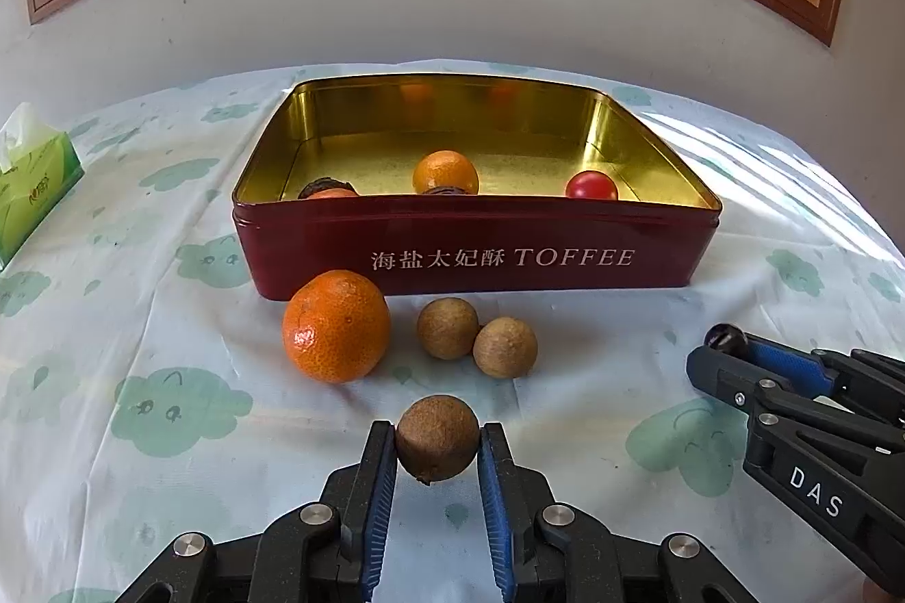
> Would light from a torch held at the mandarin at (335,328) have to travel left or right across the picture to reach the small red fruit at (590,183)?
Right.
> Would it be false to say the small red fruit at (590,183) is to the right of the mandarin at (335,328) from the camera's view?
No.
